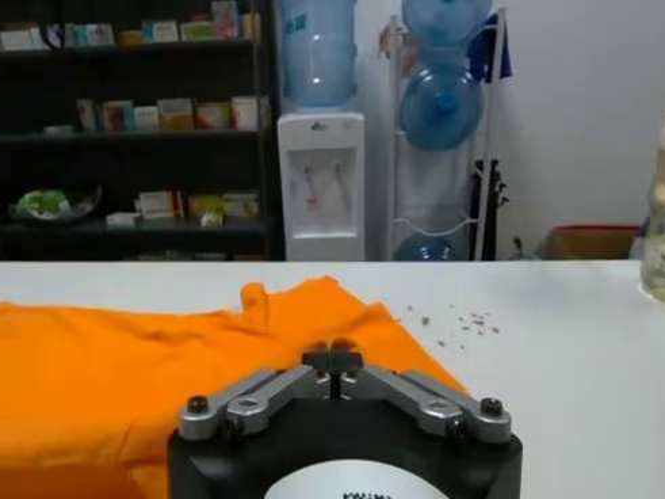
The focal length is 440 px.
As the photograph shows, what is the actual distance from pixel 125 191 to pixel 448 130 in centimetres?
143.8

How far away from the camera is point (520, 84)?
70.65 inches

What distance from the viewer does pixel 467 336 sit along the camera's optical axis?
1.494ft

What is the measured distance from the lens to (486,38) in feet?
4.796

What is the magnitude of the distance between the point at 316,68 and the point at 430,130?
44.2 centimetres

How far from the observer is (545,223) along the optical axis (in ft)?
6.562

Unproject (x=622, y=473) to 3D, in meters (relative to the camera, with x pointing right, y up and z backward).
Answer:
(0.193, -0.150, -0.305)

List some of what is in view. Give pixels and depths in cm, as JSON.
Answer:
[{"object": "orange cloth", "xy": [75, 380], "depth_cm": 39.9}]

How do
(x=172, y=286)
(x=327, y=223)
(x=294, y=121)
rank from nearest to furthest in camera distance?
(x=172, y=286) < (x=294, y=121) < (x=327, y=223)

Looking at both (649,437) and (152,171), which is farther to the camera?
(152,171)

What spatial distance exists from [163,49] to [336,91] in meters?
0.753

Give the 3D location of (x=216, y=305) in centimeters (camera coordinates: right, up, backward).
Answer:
(-14.0, -6.7, -52.5)

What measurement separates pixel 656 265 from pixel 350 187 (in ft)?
3.856

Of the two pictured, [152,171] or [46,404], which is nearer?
[46,404]

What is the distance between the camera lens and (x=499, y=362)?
1.369ft

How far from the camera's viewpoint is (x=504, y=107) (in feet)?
6.010

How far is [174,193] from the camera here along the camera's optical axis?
1.906 meters

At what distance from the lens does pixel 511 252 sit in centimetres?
201.4
